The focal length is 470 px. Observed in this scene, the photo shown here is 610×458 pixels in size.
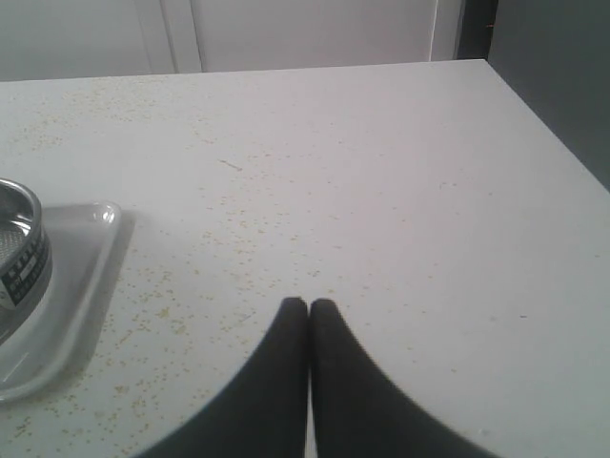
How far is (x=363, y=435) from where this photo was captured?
0.202ft

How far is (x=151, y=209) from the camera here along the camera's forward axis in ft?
1.432

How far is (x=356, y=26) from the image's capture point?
967mm

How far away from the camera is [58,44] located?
0.958 m

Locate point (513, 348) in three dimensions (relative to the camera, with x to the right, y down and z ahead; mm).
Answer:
(135, 86, 305)

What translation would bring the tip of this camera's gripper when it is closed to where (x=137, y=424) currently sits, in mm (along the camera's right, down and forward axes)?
(-98, 88, 156)

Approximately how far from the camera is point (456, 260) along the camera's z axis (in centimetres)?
36.9

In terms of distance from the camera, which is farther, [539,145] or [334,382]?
[539,145]

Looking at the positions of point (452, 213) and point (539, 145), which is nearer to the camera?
point (452, 213)

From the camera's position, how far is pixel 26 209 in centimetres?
36.2

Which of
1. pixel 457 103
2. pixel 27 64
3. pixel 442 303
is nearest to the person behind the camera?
pixel 442 303

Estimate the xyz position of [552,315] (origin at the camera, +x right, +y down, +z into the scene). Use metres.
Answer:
(0.171, 0.068, 0.325)

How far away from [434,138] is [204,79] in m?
0.341

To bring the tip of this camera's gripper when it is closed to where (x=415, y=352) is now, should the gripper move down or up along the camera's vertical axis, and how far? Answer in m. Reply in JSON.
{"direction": "down", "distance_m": 0.055}

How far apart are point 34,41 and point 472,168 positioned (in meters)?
0.914

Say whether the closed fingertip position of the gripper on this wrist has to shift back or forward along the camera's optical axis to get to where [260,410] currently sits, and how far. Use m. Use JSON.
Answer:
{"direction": "back", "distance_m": 0.051}

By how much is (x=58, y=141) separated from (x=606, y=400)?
564 mm

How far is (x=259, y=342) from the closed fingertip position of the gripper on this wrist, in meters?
0.205

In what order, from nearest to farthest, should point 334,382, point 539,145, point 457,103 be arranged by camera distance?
1. point 334,382
2. point 539,145
3. point 457,103

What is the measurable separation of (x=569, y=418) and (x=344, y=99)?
0.435 metres

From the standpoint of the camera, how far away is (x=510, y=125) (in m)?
0.531

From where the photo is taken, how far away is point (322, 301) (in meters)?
0.109

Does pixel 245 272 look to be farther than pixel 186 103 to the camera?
No

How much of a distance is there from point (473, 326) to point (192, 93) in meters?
0.474

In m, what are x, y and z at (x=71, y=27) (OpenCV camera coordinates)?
(-0.455, -0.371, 0.935)

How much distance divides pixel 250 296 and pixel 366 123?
28.4cm

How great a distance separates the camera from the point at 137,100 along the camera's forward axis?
62.4 cm
